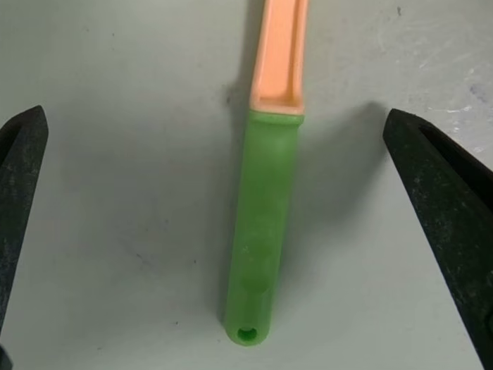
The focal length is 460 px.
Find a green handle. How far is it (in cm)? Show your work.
Pixel: (270, 132)
Edges: (235, 224), (283, 232)
Span in pixels = √((283 − 235)² + (232 − 224)²) = 49 px
Physical span ≈ 1.4 cm
Distance from the camera = focal length × physical span / span in pixels = 460 × 1.4 / 49 = 13.1 cm
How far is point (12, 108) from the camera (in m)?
0.14
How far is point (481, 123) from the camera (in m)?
0.13
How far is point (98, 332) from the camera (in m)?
0.15
